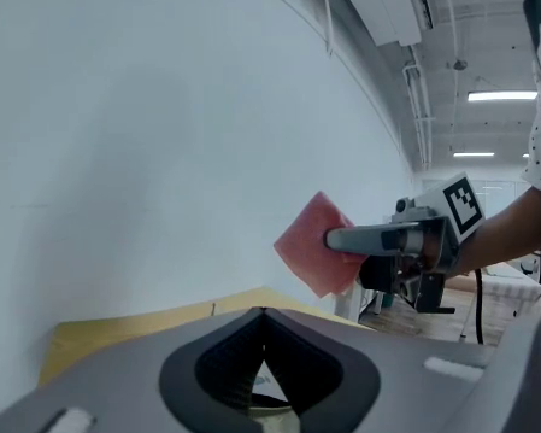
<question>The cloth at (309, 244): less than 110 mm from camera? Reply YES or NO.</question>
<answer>NO</answer>
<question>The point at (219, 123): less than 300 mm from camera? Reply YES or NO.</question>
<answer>NO</answer>
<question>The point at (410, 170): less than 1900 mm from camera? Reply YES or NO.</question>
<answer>NO</answer>
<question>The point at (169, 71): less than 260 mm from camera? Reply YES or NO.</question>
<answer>NO</answer>
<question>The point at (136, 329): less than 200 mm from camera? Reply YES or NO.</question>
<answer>NO</answer>
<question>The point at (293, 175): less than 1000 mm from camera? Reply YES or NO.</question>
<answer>YES</answer>
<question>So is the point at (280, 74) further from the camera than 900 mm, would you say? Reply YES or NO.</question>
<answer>NO</answer>
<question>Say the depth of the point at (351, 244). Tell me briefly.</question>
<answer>183 mm or so.</answer>
